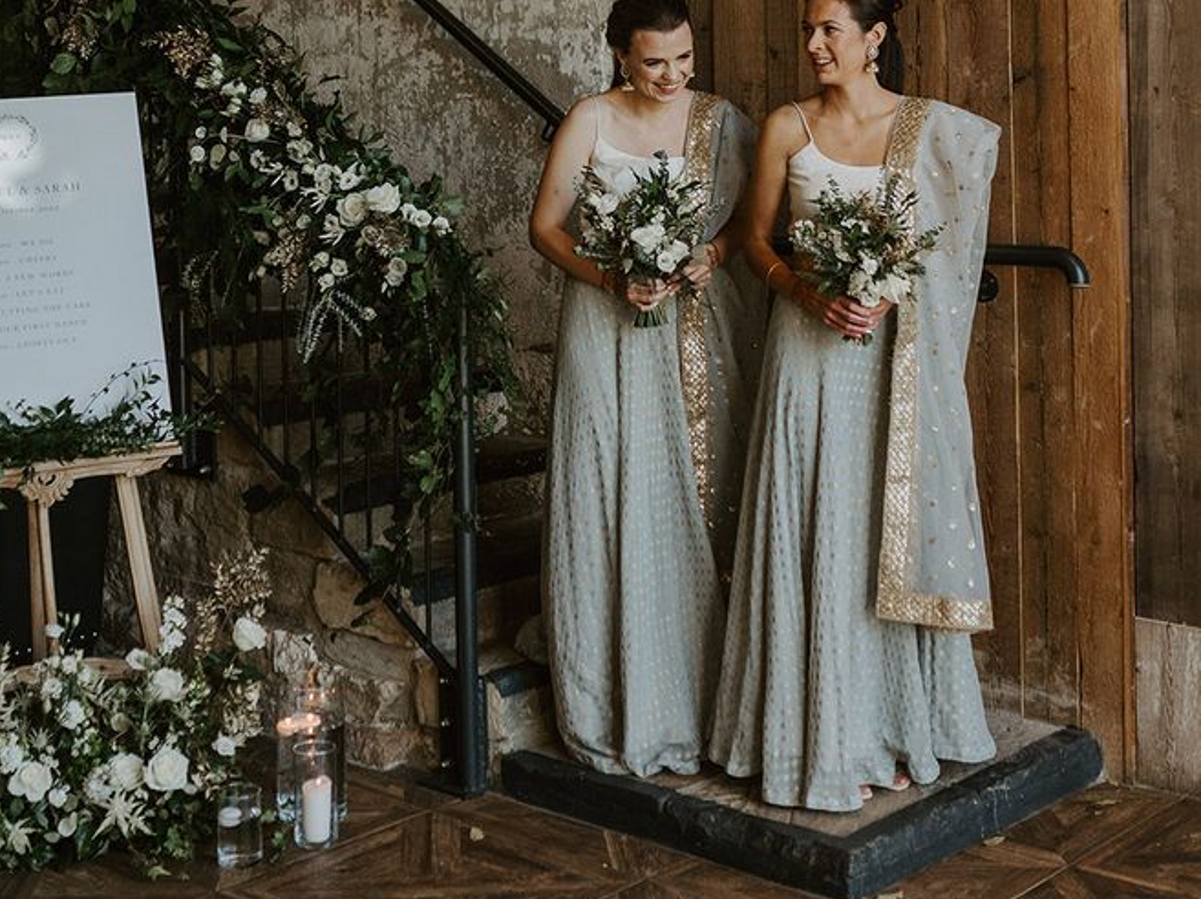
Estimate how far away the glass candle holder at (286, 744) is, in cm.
367.8
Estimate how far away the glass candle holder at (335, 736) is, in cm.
370.0
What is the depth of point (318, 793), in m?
3.631
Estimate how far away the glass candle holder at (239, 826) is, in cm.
352.0
